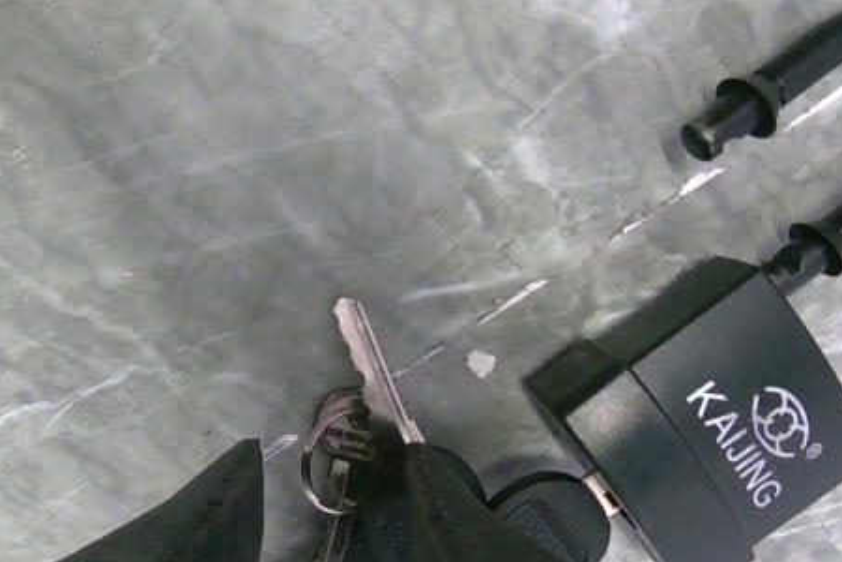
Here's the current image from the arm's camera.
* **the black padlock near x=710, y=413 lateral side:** right
